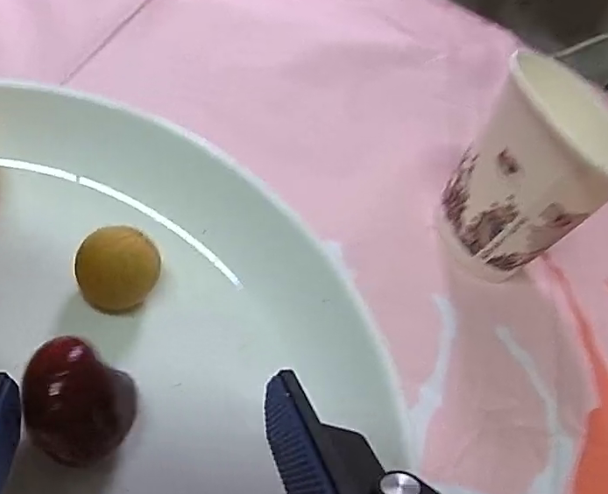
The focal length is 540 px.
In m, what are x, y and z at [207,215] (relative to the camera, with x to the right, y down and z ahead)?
(-0.032, -0.010, 0.176)

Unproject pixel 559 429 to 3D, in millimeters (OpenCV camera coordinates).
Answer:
(110, 71, 195)

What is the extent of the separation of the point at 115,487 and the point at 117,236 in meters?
0.07

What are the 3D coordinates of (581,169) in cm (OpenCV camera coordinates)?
(10.4, -2.7, 17.9)

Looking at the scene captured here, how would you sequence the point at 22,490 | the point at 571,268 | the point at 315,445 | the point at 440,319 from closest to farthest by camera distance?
the point at 315,445
the point at 22,490
the point at 440,319
the point at 571,268

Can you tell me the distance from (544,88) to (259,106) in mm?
135

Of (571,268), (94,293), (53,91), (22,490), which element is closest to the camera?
(22,490)

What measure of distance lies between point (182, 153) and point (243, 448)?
0.322ft

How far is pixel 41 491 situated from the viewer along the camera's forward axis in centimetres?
12.0

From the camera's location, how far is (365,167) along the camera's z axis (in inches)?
9.90

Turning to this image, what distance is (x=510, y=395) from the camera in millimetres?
199

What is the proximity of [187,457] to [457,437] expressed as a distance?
0.319 feet

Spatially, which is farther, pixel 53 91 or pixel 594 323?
pixel 594 323

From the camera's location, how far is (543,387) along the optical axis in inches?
8.12

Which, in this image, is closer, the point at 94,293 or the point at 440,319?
the point at 94,293

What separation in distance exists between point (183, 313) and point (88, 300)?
0.099ft

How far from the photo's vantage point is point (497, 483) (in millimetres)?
173

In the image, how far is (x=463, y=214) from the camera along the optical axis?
0.23 metres

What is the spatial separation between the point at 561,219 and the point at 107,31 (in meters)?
0.23

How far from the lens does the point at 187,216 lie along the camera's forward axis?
17.6 cm

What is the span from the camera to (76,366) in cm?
11.8

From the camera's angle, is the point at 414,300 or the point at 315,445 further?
the point at 414,300

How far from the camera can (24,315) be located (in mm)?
147
